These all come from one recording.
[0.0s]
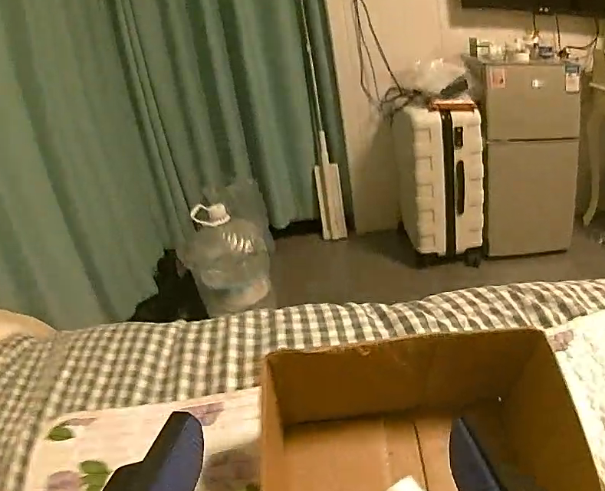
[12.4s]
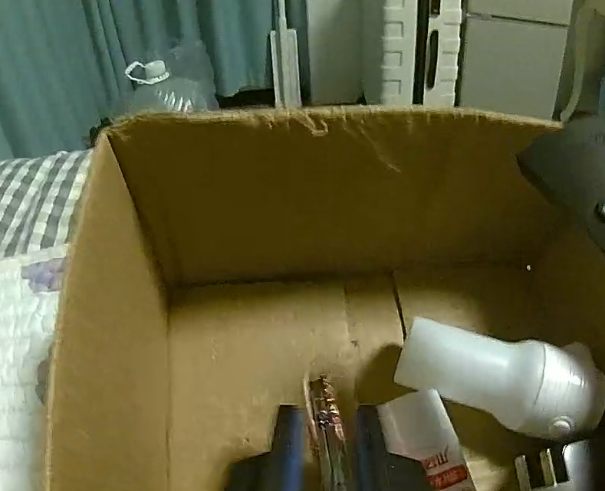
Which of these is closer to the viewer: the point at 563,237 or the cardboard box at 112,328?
Should be the cardboard box at 112,328.
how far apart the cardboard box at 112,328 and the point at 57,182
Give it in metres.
That's roughly 0.24 m.
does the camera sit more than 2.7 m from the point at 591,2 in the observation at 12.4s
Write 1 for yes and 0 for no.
0
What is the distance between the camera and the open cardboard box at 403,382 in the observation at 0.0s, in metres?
Approximately 0.36 m.
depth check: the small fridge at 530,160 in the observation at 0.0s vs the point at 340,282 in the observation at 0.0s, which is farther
the point at 340,282 in the observation at 0.0s
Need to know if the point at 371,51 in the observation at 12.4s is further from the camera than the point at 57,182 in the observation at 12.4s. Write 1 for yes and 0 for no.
1
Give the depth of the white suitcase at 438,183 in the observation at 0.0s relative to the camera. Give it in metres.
Close to 1.68 m.
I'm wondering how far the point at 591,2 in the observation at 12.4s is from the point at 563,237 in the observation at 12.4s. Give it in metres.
The distance is about 1.87 m.
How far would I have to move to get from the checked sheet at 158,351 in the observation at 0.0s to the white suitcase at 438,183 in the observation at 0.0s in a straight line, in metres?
1.39 m or so.
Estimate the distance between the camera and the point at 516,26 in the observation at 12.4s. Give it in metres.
Close to 1.38 m.
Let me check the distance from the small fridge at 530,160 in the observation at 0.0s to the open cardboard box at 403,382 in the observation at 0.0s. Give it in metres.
Roughly 1.56 m.
